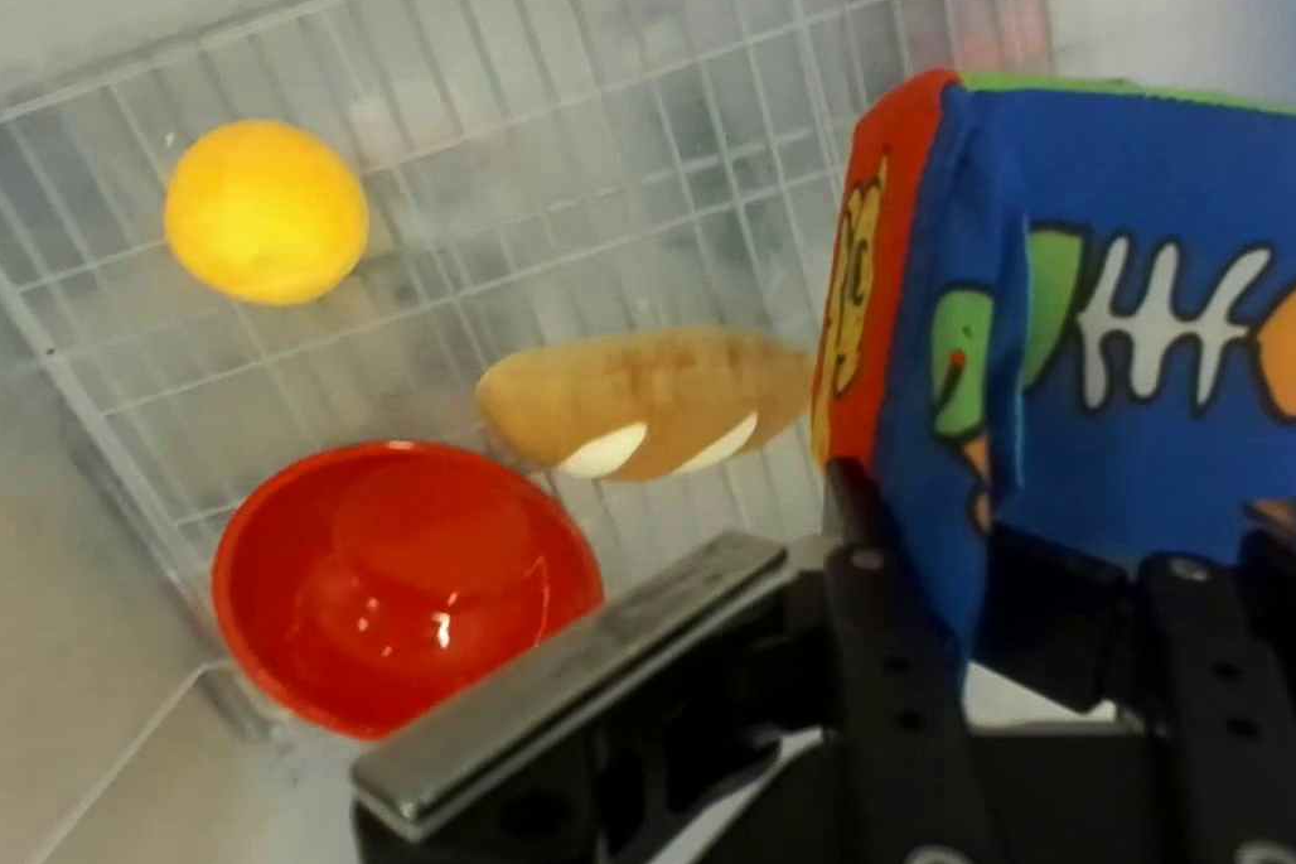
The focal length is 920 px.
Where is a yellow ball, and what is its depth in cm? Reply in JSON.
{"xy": [265, 212], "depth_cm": 31.0}
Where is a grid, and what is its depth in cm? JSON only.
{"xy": [497, 231], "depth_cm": 38.1}
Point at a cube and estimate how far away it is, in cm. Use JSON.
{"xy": [1176, 324], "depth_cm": 13.5}
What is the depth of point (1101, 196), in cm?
13.1
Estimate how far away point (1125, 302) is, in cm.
13.5
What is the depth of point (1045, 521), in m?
0.144
